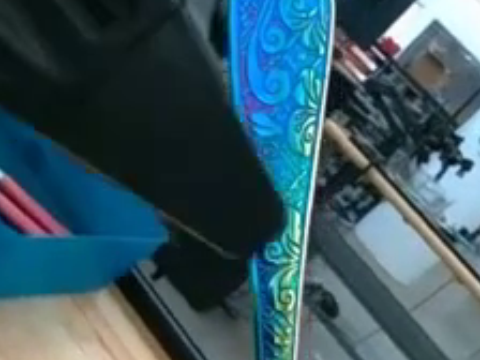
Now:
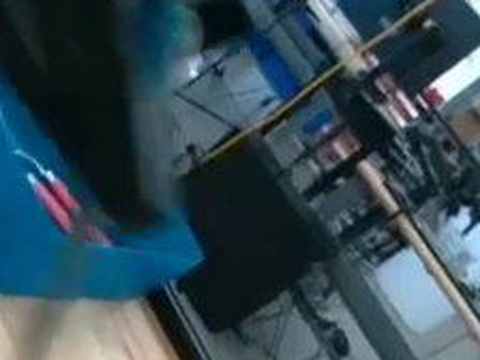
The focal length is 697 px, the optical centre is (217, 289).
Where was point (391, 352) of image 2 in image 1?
[381, 307]
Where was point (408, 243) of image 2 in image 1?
[383, 195]
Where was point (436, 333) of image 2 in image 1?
[422, 282]
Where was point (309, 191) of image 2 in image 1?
hidden
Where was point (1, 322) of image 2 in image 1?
out of view
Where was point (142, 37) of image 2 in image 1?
moved
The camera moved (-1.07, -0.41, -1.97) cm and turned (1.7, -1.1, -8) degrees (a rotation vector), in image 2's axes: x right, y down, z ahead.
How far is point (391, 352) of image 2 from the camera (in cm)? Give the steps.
In image 1: (381, 307)
Lens distortion: small
Without the rotation = (381, 307) rotated by (-1.7, 1.1, 8) degrees = (390, 352)
Disparity in x = 390 - 391 = -1 px, too small to triangulate
Depth ≈ 271.5 cm
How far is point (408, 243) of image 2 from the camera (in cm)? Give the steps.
In image 1: (383, 195)
Lens distortion: small
Without the rotation = (383, 195) rotated by (-1.7, 1.1, 8) degrees = (407, 240)
Disparity in y = 240 - 243 = -3 px, too small to triangulate
Depth ≈ 263.9 cm
